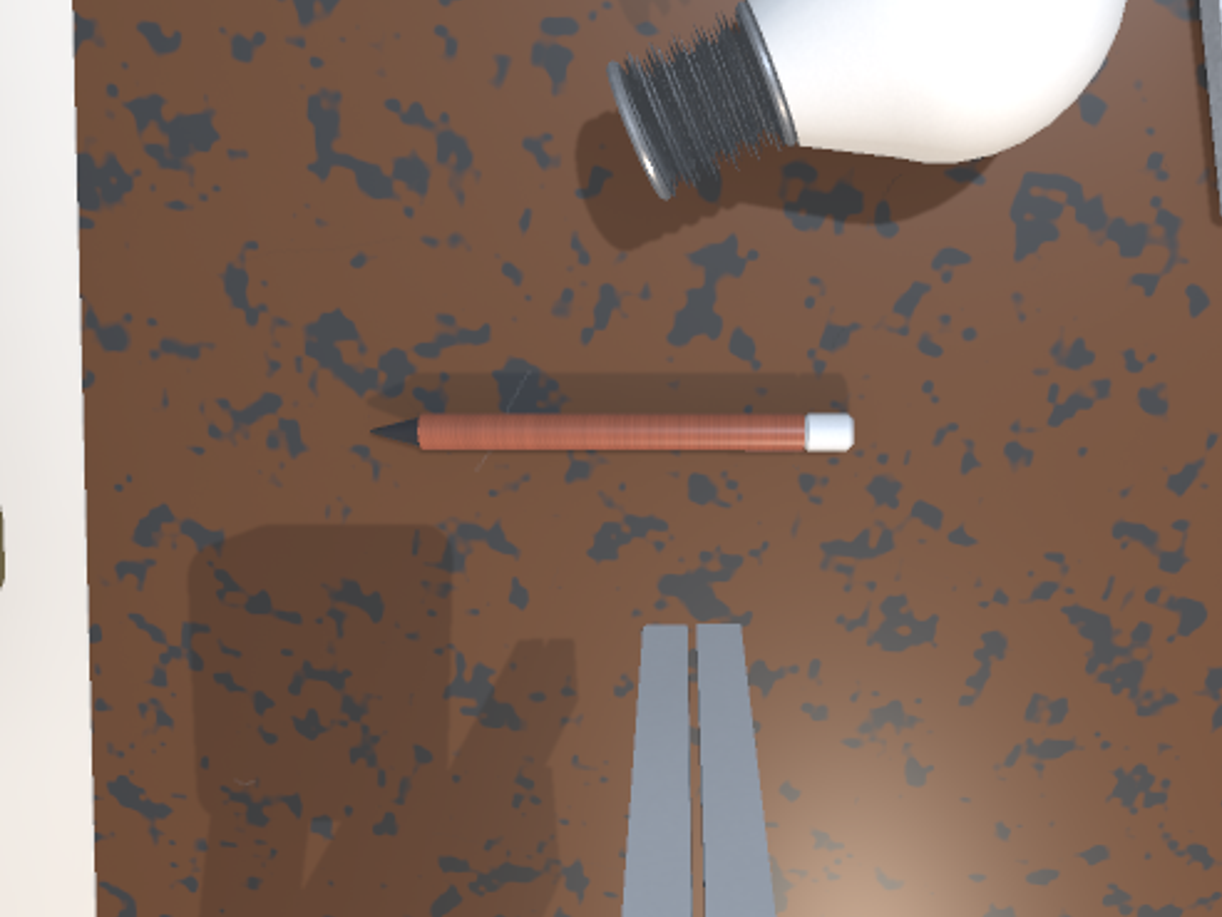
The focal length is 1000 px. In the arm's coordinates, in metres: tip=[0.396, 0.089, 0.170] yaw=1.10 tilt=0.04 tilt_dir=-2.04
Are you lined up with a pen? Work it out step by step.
Pen: pixel (624, 431)
Where the gripper would land: (709, 403)
Gap right in the image ≈ -0.018 m
Gap up in the image ≈ -0.004 m
Image right, in the arm's axes = (cos(yaw), sin(yaw)) = (cos(1.10), sin(1.10)) = (0.454, 0.891)
Image up, in the arm's axes = (-sin(yaw), cos(yaw)) = (-0.891, 0.454)
Move = gap right × image right + gap up × image up = -0.018 × (0.454, 0.891) + (-0.004) × (-0.891, 0.454) = (-0.005, -0.018) m
New position = tip + move = (0.396, 0.089) + (-0.005, -0.018) = (0.391, 0.071) m
Distance to move = √((-0.005)² + (-0.018)²) = 0.019 m
Lined up (within 0.02 m)? 0.019 < 0.02, so yes
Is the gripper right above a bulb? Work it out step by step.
Bulb: pixel (907, 1)
Where the gripper would land: (709, 403)
Gap right in the image ≈ 0.031 m
Gap up in the image ≈ 0.075 m
Image right, in the arm's axes = (cos(yaw), sin(yaw)) = (cos(1.10), sin(1.10)) = (0.454, 0.891)
Image up, in the arm's axes = (-sin(yaw), cos(yaw)) = (-0.891, 0.454)
Move = gap right × image right + gap up × image up = 0.031 × (0.454, 0.891) + 0.075 × (-0.891, 0.454) = (-0.053, 0.062) m
New position = tip + move = (0.396, 0.089) + (-0.053, 0.062) = (0.343, 0.151) m
Distance to move = √((-0.053)² + 0.062²) = 0.082 m
Lined up (within 0.02 m)? 0.082 ≥ 0.02, so no
